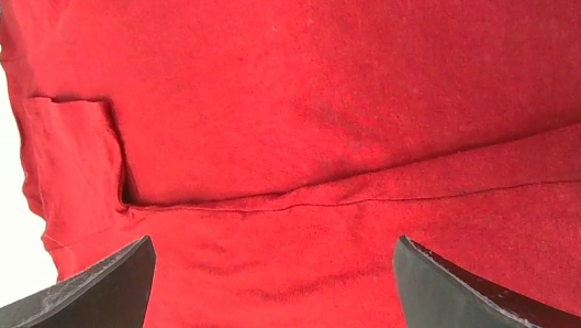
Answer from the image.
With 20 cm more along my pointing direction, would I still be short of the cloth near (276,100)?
no
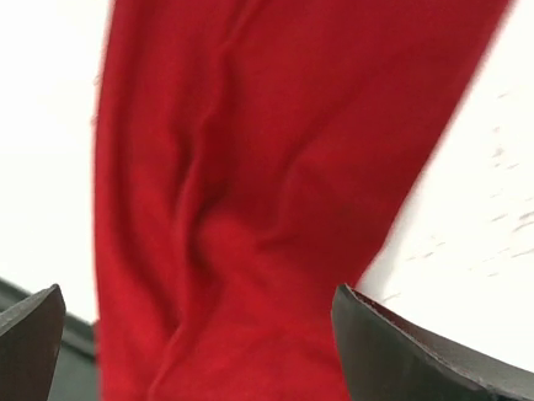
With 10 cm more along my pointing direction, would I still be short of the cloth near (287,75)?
yes
